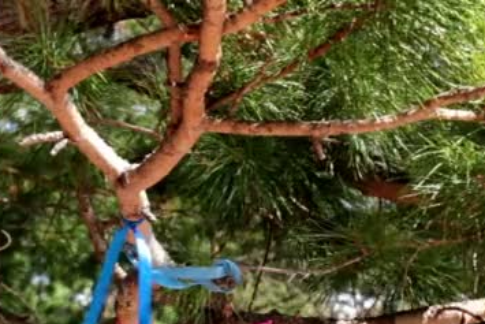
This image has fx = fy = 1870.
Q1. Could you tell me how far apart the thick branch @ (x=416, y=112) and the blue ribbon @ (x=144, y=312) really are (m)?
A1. Best guess: 0.627 meters.

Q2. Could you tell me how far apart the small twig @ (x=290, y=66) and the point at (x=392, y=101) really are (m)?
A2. Best guess: 0.216 meters.

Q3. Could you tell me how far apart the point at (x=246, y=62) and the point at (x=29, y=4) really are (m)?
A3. Best guess: 0.449 meters.

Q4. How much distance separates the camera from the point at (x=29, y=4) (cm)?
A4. The point at (x=29, y=4) sits about 320.1 centimeters away.

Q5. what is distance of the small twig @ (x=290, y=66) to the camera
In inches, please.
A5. The small twig @ (x=290, y=66) sits about 126.5 inches away.

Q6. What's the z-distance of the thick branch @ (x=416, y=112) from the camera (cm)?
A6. 314.8 centimeters or so.

